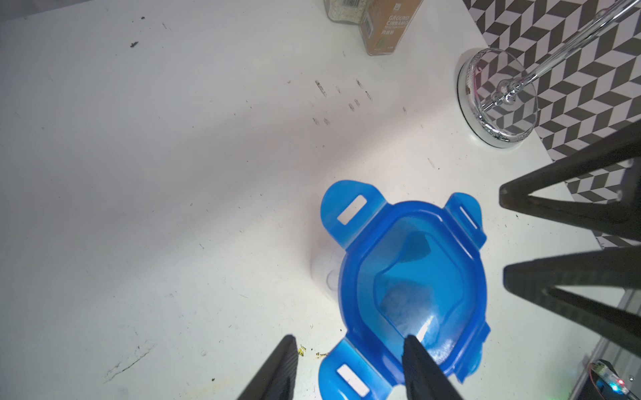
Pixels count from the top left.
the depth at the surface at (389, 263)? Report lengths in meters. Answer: 0.111 m
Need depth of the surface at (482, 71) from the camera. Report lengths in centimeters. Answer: 34.4 cm
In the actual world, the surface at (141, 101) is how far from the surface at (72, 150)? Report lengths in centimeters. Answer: 6.7 cm
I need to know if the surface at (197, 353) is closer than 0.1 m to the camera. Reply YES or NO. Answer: NO
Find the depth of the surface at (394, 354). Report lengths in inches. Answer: 4.2 in
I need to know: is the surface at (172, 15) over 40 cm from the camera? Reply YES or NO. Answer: NO
